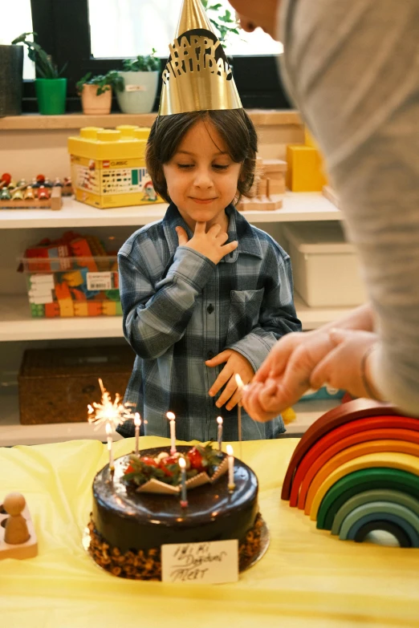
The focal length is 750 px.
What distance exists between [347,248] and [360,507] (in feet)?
4.88

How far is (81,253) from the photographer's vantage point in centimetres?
250

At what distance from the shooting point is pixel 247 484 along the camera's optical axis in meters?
1.13

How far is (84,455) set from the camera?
1407 mm

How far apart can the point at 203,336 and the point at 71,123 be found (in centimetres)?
140

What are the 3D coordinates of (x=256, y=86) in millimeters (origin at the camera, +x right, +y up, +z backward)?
(184, 894, -2953)

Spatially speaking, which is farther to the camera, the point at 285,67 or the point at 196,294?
the point at 196,294

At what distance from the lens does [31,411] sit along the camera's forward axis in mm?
2557

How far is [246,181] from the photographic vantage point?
174 cm

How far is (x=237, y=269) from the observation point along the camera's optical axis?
5.39 ft

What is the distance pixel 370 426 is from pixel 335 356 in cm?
52

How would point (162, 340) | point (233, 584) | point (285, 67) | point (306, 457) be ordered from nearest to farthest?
point (285, 67) → point (233, 584) → point (306, 457) → point (162, 340)

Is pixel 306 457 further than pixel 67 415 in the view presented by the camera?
No

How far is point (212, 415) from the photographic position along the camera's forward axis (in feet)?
5.30

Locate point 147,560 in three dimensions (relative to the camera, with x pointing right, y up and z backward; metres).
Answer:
(-0.09, -0.34, -1.04)

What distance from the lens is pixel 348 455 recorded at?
117 cm

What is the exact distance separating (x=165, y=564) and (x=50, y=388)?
5.27ft

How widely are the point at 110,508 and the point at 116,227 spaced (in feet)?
5.99

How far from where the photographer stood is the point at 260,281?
1.65m

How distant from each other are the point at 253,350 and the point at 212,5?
169 cm

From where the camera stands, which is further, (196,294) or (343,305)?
(343,305)

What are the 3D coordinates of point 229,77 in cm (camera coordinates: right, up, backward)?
(4, 49, -156)

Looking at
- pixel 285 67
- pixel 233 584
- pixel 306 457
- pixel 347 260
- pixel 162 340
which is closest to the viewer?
pixel 285 67
